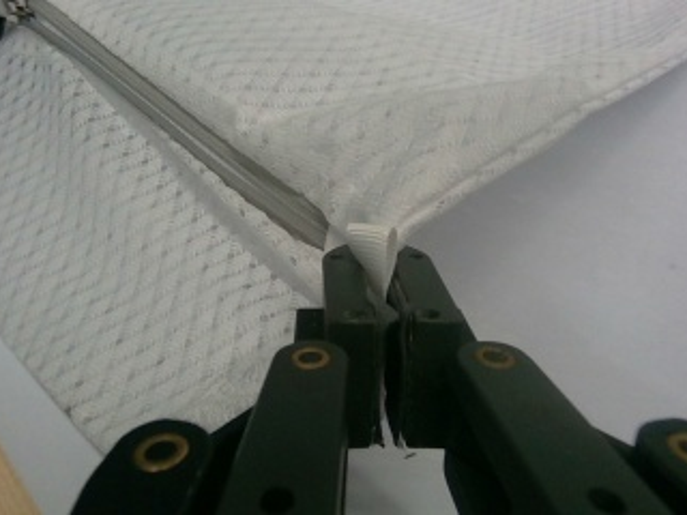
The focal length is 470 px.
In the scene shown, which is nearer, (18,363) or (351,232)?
(351,232)

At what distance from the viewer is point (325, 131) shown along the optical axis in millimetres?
136

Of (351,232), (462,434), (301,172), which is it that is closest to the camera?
(462,434)

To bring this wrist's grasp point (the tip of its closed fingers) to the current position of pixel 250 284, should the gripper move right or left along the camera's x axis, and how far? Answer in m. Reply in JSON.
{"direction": "left", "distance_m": 0.032}

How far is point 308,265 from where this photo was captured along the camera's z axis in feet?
0.412

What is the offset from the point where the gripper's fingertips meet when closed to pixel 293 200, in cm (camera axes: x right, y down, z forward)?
(-2.1, -2.3, 2.1)

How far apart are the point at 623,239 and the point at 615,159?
0.108 ft

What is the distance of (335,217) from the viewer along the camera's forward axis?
4.60 inches

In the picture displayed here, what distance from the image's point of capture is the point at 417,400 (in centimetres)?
7.7

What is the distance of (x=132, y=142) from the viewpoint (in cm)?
16.2

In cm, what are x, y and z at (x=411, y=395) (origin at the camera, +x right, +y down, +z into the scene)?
(1.1, 2.3, 7.7)

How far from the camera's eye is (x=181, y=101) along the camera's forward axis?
0.519 feet

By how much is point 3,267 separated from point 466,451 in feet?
0.557

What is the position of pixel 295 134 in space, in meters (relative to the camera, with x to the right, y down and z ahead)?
(-0.014, -0.036, 0.137)

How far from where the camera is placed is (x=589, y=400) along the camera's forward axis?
0.136 m

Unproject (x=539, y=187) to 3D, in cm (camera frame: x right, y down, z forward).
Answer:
(7.0, -2.5, 16.8)

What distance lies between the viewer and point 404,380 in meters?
0.077

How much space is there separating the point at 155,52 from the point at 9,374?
123 millimetres

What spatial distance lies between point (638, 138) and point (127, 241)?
0.184m

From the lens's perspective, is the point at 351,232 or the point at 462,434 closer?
the point at 462,434

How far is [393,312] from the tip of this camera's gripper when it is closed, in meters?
0.026

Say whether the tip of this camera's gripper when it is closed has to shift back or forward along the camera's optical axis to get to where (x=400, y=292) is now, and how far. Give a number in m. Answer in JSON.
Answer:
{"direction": "back", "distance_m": 0.026}

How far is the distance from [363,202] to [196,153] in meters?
0.068

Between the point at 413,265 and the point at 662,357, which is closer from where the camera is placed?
the point at 413,265

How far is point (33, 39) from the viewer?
0.178 metres

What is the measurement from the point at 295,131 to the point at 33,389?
0.403 ft

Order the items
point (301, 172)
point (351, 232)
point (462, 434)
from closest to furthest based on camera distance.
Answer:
point (462, 434) < point (351, 232) < point (301, 172)
